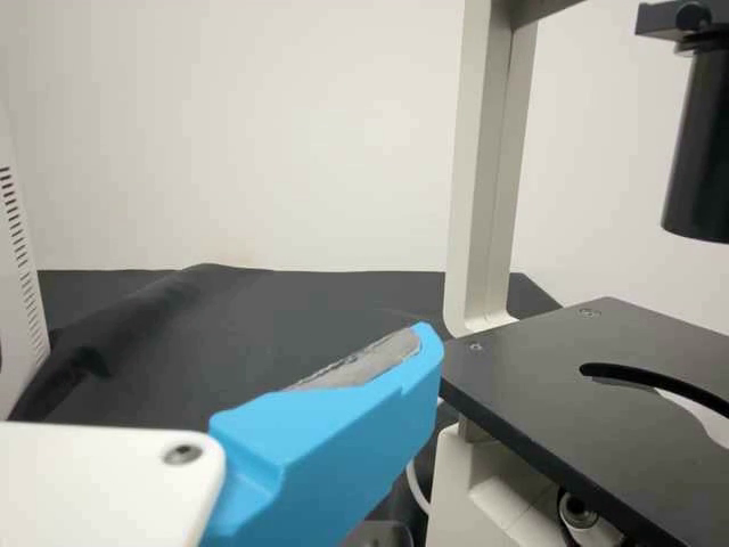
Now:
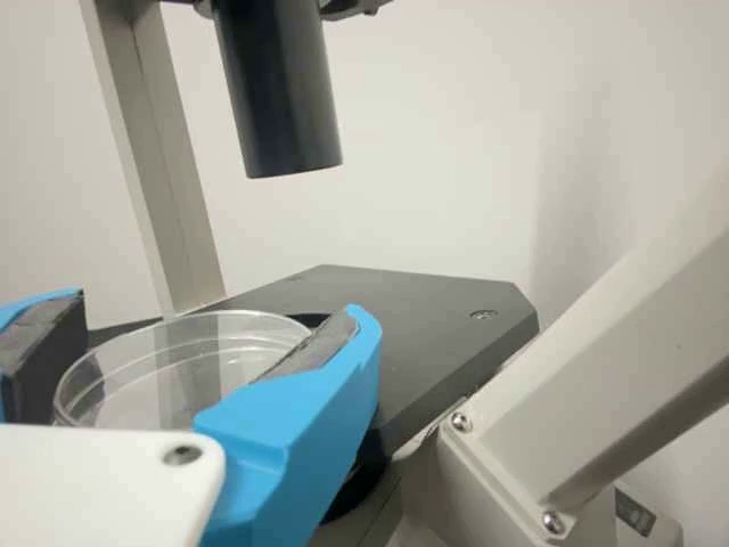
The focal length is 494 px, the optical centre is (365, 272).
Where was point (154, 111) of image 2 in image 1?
[504, 117]
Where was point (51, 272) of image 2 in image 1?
[243, 222]
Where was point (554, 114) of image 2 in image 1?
out of view
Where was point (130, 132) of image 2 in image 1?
[479, 137]
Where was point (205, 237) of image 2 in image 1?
[506, 248]
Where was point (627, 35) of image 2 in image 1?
out of view
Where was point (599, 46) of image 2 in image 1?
out of view
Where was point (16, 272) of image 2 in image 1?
[214, 215]
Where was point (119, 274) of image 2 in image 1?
[300, 234]
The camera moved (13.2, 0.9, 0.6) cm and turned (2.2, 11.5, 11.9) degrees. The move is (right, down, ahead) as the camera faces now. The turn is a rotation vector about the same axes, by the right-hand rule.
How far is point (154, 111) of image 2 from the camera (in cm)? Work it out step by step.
In image 1: (504, 117)
Lens distortion: small
Without the rotation = (504, 117) rotated by (-2.2, -11.5, -11.9) degrees = (370, 127)
Parallax in x = 370 - 154 = 216 px
Pixels from centre = 370 - 365 = 5 px
Depth = (focal length * move right - pixels from centre * move ahead) / parallax = (494 * 13.2 - 5 * 0.6) / 216 = (6520.8 - 3) / 216 = 6517.8 / 216 = 30.2 cm
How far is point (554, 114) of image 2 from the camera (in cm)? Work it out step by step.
In image 1: out of view, so can't triangulate
Depth by eye ~ 37.2 cm
